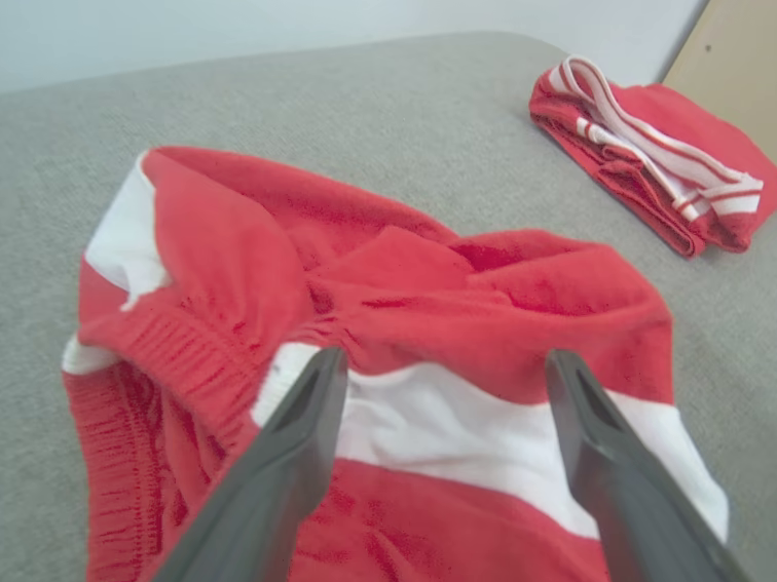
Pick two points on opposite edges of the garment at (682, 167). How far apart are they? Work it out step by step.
Real size ≈ 15.7 cm
Edges: (562, 62), (755, 231)
Size in pixels = sqrt((755 - 562)^2 + (231 - 62)^2) = 257 px
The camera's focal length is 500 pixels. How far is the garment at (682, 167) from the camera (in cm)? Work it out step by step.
Depth = focal length * real size / size in pixels = 500 * 15.7 / 257 = 30.5 cm
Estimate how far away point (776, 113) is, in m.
0.962
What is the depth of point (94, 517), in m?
0.133
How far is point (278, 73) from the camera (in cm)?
32.5
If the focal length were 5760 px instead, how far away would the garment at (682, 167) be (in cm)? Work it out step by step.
Depth = focal length * real size / size in pixels = 5760 * 15.7 / 257 = 351.9 cm
